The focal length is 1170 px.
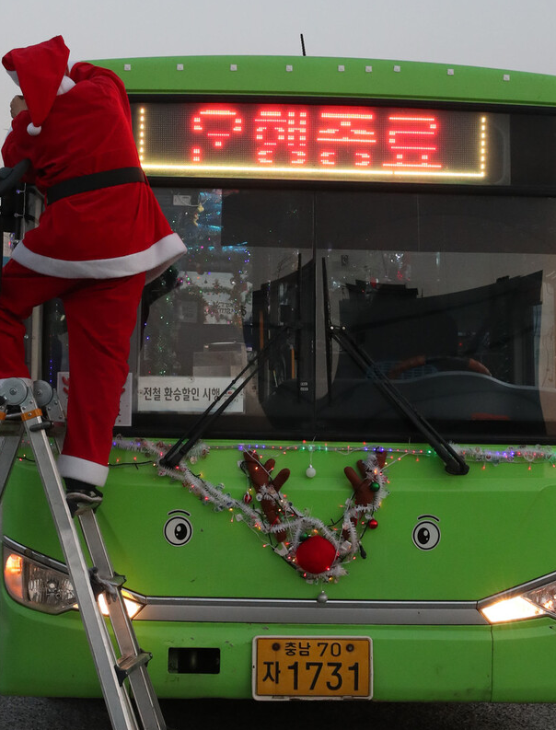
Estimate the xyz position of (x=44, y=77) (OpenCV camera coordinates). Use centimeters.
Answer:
(-79, -97, 393)

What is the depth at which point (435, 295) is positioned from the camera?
4397mm

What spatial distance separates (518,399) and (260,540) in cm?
111

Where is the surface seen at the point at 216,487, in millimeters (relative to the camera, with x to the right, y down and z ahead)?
(-219, 437, 4145)

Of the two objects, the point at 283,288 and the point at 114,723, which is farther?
the point at 283,288

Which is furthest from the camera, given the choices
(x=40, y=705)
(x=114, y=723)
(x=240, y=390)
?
(x=40, y=705)

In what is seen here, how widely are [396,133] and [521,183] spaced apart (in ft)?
1.68

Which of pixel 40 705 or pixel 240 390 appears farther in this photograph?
pixel 40 705

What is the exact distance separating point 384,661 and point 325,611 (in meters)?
0.26

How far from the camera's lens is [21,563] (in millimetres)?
4151

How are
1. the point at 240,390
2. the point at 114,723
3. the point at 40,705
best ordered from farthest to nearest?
the point at 40,705
the point at 240,390
the point at 114,723

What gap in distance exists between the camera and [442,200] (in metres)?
4.47

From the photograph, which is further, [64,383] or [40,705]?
[40,705]

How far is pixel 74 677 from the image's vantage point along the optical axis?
4.06m

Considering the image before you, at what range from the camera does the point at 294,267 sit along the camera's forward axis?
14.2 feet

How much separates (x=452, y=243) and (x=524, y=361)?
52cm

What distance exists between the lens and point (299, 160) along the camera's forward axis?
14.5 feet

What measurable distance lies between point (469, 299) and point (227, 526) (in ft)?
4.08

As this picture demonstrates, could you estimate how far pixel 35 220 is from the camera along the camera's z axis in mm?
4226

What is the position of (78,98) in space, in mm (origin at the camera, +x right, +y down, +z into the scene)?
(-688, -921, 4011)

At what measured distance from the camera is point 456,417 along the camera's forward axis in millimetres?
4323

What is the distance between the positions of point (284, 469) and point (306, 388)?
1.06 feet

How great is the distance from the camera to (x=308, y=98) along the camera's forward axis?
4.50 metres
